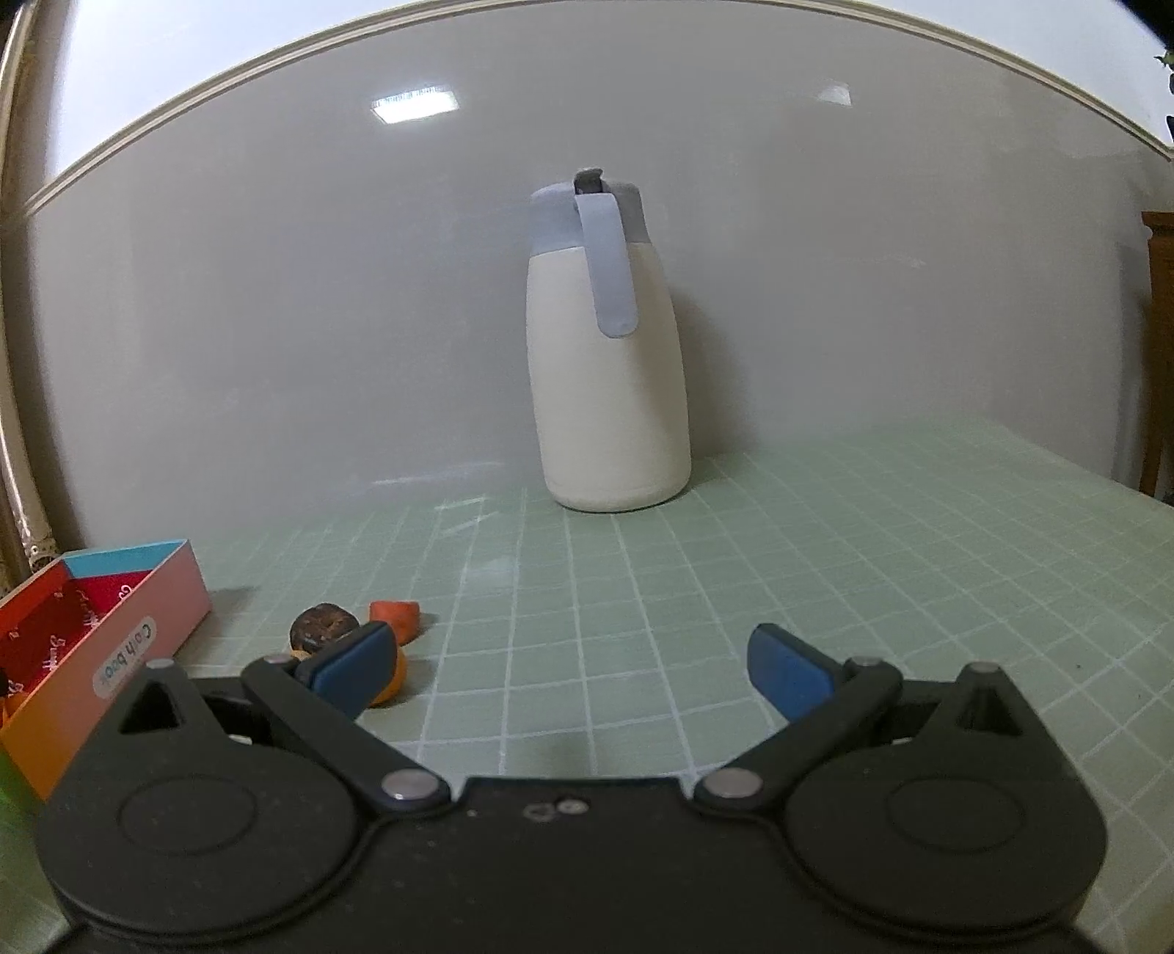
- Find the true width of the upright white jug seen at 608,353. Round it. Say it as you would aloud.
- twelve centimetres
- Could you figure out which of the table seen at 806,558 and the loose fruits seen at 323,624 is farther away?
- the table
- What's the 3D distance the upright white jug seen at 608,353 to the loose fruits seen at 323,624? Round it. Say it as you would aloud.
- twenty-seven centimetres
